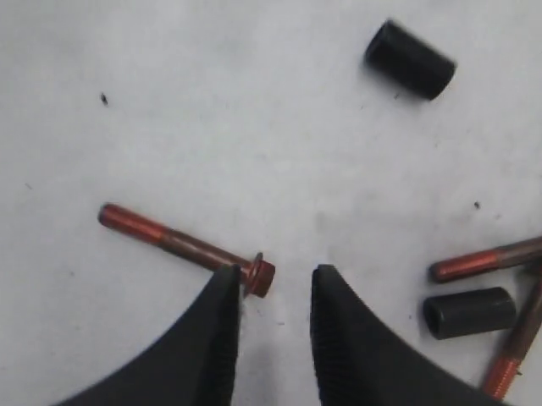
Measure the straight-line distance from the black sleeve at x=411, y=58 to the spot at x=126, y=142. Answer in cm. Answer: They're about 12.0 cm apart.
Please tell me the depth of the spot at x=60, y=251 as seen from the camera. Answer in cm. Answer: Estimated at 17.3 cm.
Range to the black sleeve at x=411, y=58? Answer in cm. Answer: The black sleeve at x=411, y=58 sits about 16.5 cm away.
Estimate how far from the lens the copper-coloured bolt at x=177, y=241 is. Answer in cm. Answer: About 17.3 cm from the camera.
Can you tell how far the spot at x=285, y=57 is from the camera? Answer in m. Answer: Approximately 0.176 m.
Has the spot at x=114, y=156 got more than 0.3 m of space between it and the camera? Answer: No
